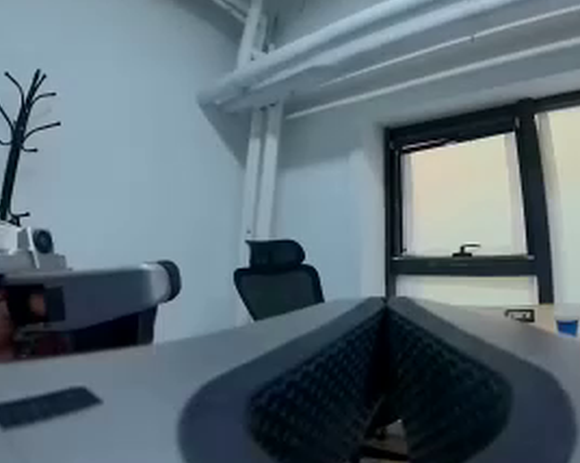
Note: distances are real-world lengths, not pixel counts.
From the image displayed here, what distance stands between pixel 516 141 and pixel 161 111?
223.9 cm

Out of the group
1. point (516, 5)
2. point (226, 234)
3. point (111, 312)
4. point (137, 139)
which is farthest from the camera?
point (226, 234)

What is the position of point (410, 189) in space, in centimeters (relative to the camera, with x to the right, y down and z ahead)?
(75.7, -24.9, 197.9)

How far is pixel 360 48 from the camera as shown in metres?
1.447

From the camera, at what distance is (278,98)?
204.2cm

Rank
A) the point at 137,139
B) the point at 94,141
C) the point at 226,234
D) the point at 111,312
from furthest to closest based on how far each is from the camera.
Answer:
the point at 226,234 > the point at 137,139 > the point at 94,141 > the point at 111,312

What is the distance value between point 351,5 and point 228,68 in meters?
1.124

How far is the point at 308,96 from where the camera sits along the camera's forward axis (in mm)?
2153

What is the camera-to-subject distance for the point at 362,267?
1.840 metres

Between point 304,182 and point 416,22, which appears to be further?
point 304,182

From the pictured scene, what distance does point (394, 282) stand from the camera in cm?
203.0

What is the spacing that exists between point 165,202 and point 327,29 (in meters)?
1.525

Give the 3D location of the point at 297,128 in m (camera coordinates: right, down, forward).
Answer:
(0.035, -0.733, 2.306)

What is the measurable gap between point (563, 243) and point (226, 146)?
235.3 cm

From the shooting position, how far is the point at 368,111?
182.8 centimetres

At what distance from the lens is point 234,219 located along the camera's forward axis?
2.618 meters

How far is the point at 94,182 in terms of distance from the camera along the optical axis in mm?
1897

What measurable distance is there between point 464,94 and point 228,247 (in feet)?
6.487

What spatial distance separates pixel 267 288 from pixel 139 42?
5.797 feet

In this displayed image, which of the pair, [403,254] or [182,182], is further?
[182,182]

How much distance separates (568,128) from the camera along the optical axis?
1226 millimetres

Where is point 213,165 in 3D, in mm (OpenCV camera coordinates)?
(-580, -467, 2454)

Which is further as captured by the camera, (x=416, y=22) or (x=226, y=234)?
(x=226, y=234)
